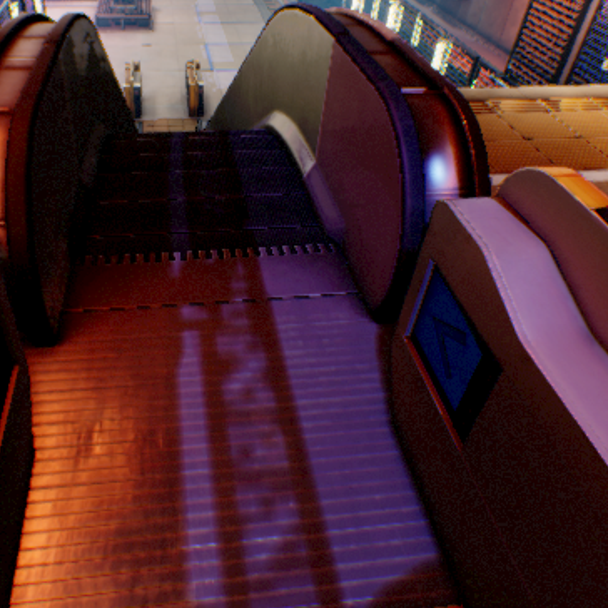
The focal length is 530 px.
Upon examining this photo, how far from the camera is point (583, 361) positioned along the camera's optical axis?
1505mm

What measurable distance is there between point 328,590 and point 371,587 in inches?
5.8

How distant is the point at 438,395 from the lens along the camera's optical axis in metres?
2.05

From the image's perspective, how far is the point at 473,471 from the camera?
6.05 feet

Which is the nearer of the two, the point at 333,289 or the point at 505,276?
the point at 505,276

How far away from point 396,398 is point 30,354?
162 cm

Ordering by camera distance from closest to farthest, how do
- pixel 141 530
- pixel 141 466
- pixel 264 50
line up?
pixel 141 530 < pixel 141 466 < pixel 264 50

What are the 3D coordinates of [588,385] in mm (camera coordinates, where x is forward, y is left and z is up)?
(1455, -663, -172)

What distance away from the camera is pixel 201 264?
291 centimetres

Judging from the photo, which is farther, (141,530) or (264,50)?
(264,50)

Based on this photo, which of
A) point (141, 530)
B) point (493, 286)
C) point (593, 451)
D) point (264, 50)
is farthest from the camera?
point (264, 50)

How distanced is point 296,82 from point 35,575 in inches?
131

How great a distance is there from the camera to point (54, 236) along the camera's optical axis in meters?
2.39

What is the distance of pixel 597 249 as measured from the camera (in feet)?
4.94

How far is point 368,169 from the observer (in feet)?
8.76

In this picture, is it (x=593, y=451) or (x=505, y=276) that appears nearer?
(x=593, y=451)

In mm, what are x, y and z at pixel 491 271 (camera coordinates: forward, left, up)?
(1600, -510, 108)

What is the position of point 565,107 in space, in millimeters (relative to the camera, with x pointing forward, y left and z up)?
(4975, -2302, 1797)

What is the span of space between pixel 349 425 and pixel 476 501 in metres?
0.65

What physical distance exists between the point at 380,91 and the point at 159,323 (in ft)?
5.00

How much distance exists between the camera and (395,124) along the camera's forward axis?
7.64ft

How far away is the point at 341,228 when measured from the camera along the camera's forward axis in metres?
3.11

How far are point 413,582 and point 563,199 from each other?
1337 millimetres
